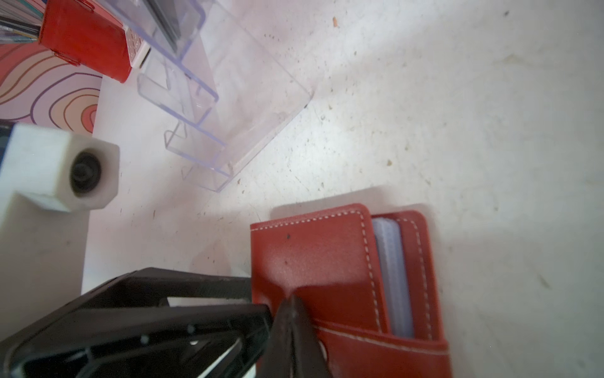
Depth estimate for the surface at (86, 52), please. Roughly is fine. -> 37 centimeters from the camera.
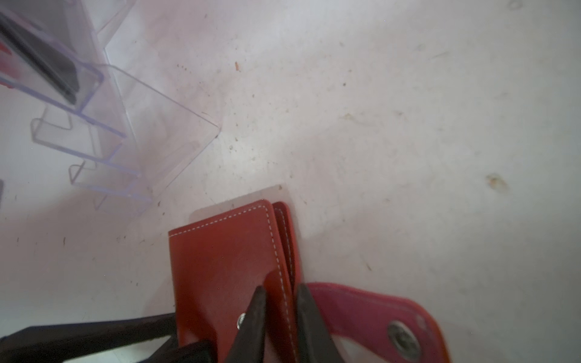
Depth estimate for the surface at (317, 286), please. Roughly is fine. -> 10 centimeters from the camera.
